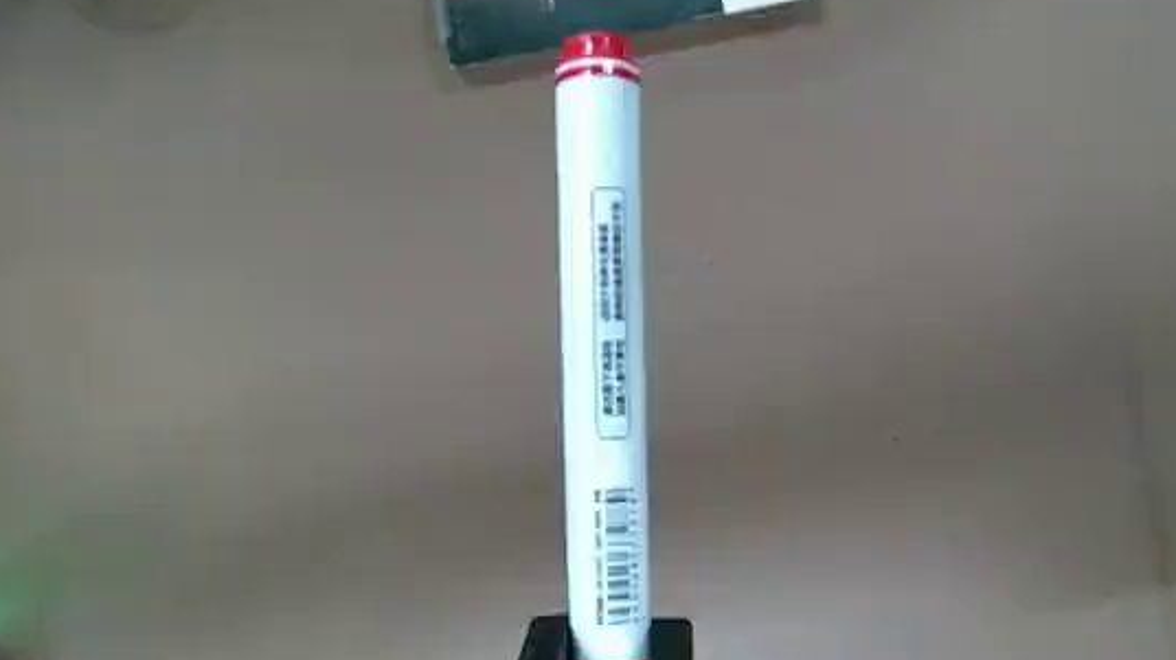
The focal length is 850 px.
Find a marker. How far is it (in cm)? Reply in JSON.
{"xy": [600, 77], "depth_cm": 15.1}
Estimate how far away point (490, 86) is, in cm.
50.0
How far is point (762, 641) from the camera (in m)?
0.551
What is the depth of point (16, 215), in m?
0.537
